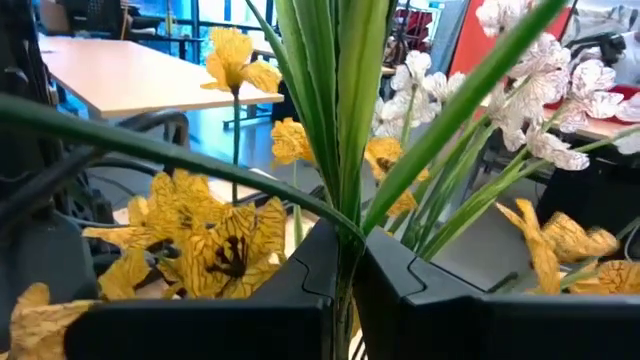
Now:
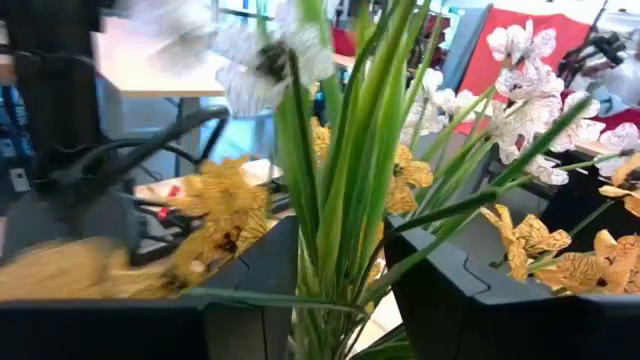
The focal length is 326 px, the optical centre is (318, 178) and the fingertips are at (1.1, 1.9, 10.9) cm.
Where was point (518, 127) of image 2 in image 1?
[522, 108]
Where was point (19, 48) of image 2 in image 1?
out of view
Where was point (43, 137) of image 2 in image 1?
out of view
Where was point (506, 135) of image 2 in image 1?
[510, 118]
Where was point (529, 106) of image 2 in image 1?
[532, 83]
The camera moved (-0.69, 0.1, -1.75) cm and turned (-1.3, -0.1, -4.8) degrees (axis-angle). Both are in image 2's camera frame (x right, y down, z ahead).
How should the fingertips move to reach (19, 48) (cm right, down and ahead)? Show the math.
Same point in image 1: out of view, so can't triangulate
Depth by eye ≈ 16.9 cm
Right of the camera ≈ -15.7 cm
Down from the camera ≈ -6.8 cm
Offset = (right, down, depth) - fingertips = (-15.7, -6.8, 16.9) - (1.1, 1.9, 10.9) = (-16.8, -8.7, 6.0) cm
If I closed now, would that point be between the fingertips? no
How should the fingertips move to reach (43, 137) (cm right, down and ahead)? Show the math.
Same point in image 1: out of view, so can't triangulate
Depth by eye ≈ 19.1 cm
Right of the camera ≈ -16.3 cm
Down from the camera ≈ -2.4 cm
Offset = (right, down, depth) - fingertips = (-16.3, -2.4, 19.1) - (1.1, 1.9, 10.9) = (-17.4, -4.3, 8.2) cm
If I closed now, would that point be between the fingertips? no
